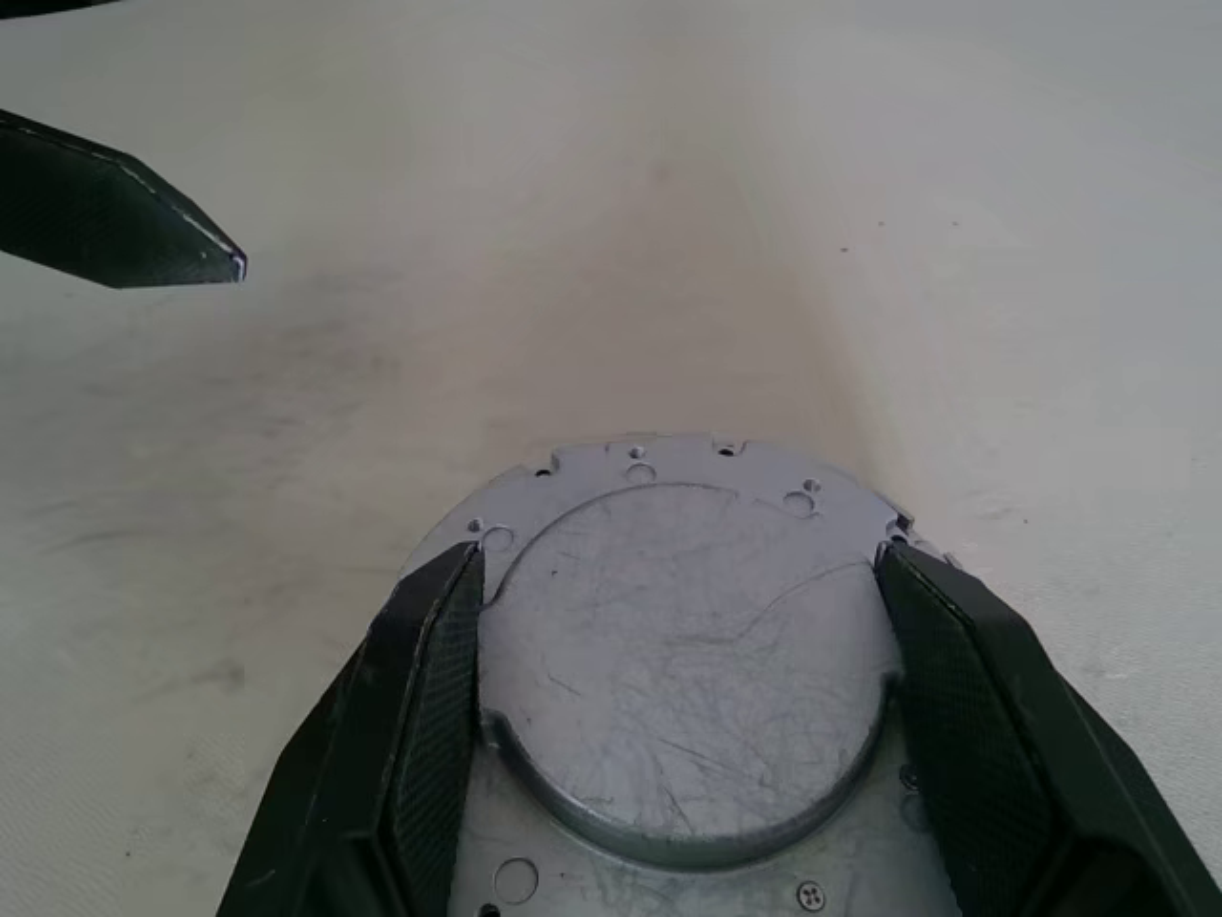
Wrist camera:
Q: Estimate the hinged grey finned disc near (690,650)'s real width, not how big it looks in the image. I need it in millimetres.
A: 52 millimetres
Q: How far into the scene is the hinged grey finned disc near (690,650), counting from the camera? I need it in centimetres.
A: 9.4 centimetres
